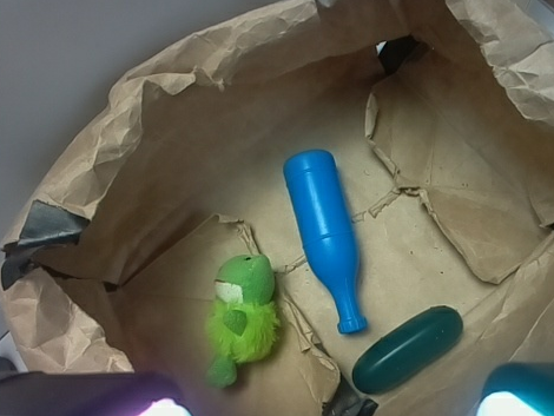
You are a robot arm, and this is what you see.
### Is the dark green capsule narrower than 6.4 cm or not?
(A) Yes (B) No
A

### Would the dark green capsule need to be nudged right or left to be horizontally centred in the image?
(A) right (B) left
B

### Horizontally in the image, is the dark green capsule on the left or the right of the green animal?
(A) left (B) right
B

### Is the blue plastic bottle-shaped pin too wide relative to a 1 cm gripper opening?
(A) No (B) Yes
B

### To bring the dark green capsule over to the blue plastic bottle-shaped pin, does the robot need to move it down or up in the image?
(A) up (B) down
A

